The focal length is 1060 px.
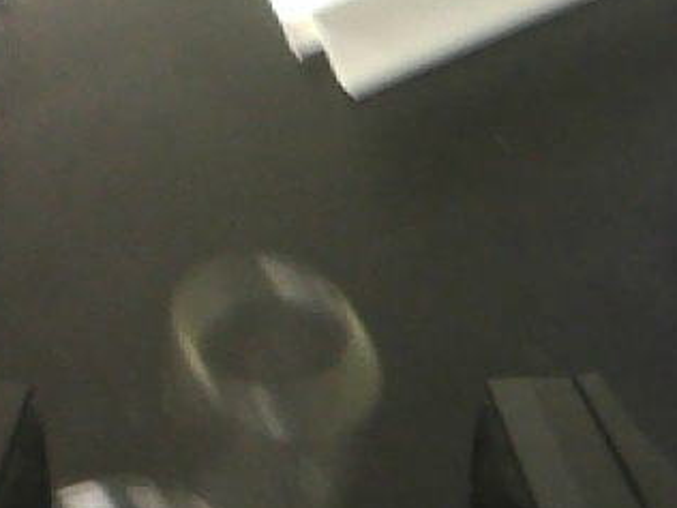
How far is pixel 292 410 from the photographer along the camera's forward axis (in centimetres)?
30.4

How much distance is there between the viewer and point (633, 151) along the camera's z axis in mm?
334

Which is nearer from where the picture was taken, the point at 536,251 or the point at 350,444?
the point at 350,444

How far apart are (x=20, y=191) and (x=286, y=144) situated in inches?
4.84

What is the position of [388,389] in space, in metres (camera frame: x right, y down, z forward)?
(0.013, 0.038, 0.299)

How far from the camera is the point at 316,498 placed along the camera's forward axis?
28.0 cm

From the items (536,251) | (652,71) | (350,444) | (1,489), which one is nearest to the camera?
(1,489)

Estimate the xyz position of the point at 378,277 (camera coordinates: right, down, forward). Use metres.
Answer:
(0.012, 0.008, 0.331)

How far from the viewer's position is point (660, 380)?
273 millimetres

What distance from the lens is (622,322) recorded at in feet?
0.950

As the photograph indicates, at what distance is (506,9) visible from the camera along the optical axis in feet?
1.299

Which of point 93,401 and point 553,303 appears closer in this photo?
point 553,303

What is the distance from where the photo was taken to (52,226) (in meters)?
0.412

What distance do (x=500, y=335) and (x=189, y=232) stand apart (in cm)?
12.9

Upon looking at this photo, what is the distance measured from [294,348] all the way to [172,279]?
0.065 meters

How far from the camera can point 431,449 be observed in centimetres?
28.1

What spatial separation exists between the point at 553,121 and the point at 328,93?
96 mm

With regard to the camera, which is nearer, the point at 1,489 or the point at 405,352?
the point at 1,489

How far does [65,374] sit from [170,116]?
13.7 cm

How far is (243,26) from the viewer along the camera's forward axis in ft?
1.557

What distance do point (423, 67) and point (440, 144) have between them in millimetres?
50

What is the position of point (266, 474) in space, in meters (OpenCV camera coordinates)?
(-0.020, 0.060, 0.290)

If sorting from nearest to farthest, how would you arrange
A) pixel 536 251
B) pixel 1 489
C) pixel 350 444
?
pixel 1 489 < pixel 350 444 < pixel 536 251
